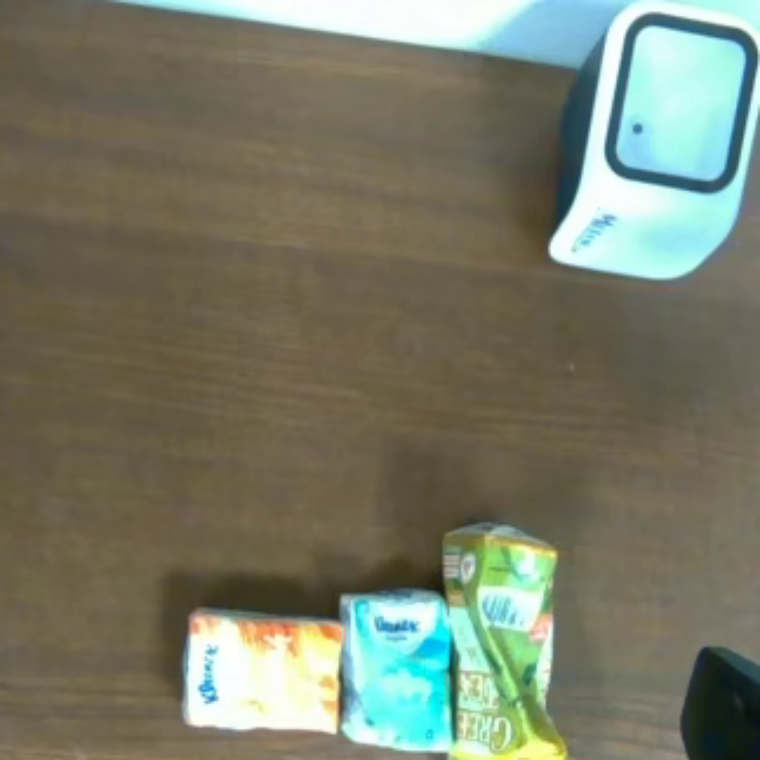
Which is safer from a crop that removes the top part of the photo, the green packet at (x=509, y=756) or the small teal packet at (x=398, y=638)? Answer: the green packet
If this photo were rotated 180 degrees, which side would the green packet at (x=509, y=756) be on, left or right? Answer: left
